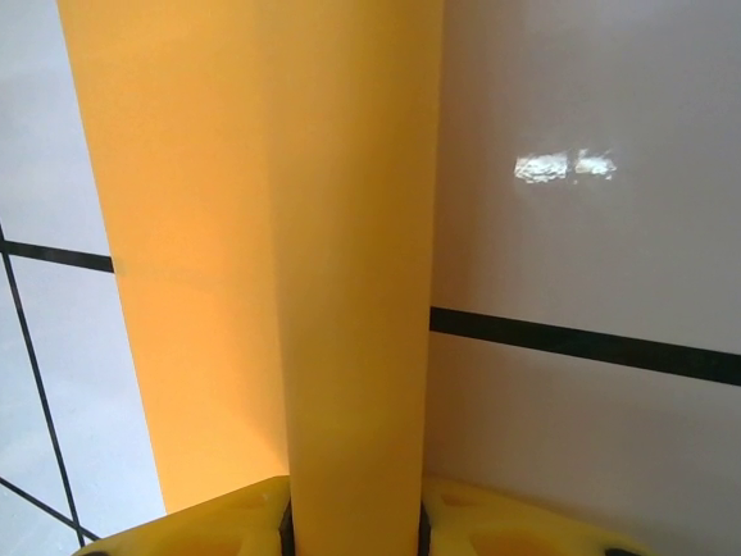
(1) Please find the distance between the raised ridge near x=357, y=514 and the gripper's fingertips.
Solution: From the fingertips, the distance to the raised ridge near x=357, y=514 comes to 0.025 meters.
